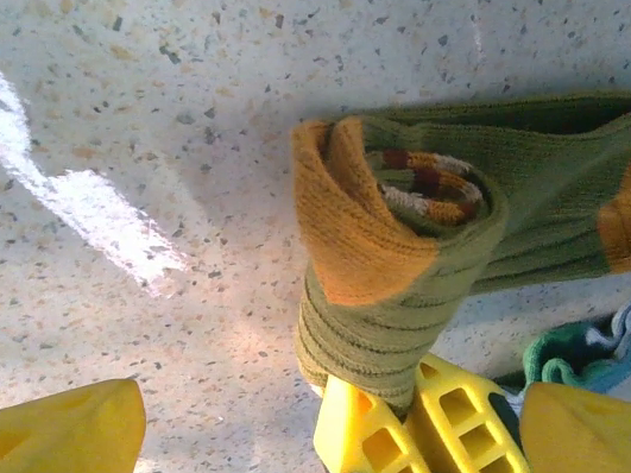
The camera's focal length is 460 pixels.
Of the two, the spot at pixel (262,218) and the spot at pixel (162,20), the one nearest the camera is the spot at pixel (162,20).
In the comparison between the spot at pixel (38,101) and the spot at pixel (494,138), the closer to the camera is the spot at pixel (38,101).
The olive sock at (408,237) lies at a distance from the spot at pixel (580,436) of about 0.049 m.
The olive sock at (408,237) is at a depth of 0.102 m.
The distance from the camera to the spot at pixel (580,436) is 0.072 m.
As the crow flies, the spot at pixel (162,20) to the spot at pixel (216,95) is 0.020 m.
